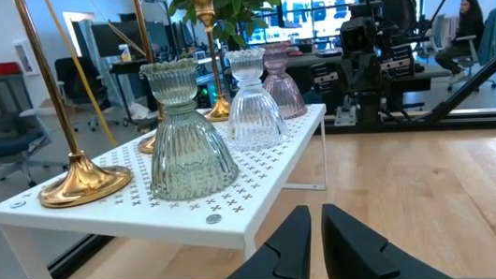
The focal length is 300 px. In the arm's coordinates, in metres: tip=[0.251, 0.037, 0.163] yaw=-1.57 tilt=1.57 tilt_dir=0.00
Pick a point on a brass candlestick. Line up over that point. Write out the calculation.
Brass candlestick: at (207, 9)
Going straight down, the gripper lands: below the image
Offset right in the image ~ -0.095 m
Offset up in the image ~ 0.321 m
Image right, in the arm's axes = (cos(yaw), sin(yaw)) = (cos(-1.57), sin(-1.57)) = (0.001, -1.000)
Image up, in the arm's axes = (-sin(yaw), cos(yaw)) = (1.000, 0.001)
Move = offset right * image right + offset up * image up = -0.095 * (0.001, -1.000) + 0.321 * (1.000, 0.001) = (0.321, 0.095) m
New position = tip + move = (0.251, 0.037) + (0.321, 0.095) = (0.572, 0.132) m
Distance to move = sqrt(0.321**2 + 0.095**2) = 0.335 m
Already lined up (within 0.02 m)? 0.335 >= 0.02, so no
